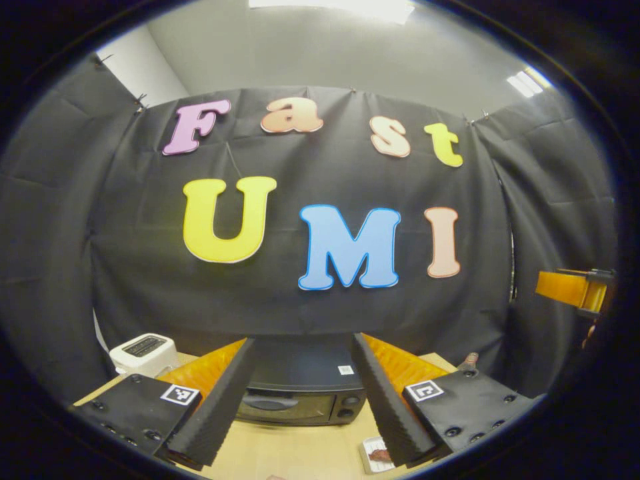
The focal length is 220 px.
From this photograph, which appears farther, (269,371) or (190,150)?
(190,150)

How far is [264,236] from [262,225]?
4.1 cm

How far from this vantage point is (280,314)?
675mm

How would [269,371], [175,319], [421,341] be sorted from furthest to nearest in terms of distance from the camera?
[421,341], [175,319], [269,371]

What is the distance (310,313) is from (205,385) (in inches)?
25.60

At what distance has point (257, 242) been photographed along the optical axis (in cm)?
67.9

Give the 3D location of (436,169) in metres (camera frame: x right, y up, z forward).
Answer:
(0.530, 0.361, 0.808)

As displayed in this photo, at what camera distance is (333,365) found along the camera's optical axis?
0.425 m

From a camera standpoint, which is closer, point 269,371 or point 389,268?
point 269,371

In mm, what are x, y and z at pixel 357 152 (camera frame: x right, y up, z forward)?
(150, 385, 757)

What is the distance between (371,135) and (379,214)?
39.3 centimetres

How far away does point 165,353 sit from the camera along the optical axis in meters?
0.410

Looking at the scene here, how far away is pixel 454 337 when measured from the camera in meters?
0.748

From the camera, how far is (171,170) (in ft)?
2.157

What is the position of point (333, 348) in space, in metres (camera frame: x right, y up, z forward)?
(0.043, -0.339, 0.519)

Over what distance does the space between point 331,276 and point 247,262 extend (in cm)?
28.9

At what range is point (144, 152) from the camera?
2.111 ft

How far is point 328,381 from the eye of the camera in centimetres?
35.8

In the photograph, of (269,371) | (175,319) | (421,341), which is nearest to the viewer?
(269,371)

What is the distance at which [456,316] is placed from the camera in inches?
29.77

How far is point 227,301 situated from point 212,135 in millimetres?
748

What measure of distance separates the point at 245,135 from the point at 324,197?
43.7 centimetres
